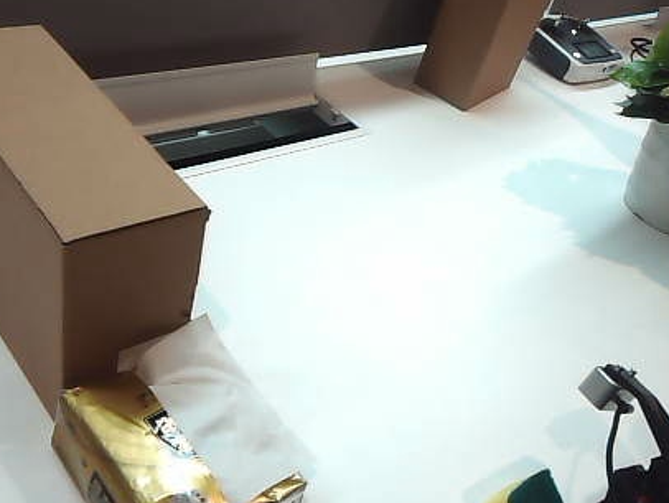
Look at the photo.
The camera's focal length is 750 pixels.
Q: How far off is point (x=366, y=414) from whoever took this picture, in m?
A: 0.595 m
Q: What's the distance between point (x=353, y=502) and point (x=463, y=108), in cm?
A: 70.6 cm
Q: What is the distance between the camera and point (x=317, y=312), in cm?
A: 67.3 cm
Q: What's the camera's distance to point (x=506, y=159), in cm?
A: 101.1 cm
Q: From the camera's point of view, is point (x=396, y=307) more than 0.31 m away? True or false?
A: True
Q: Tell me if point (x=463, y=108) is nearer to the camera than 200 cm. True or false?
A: True
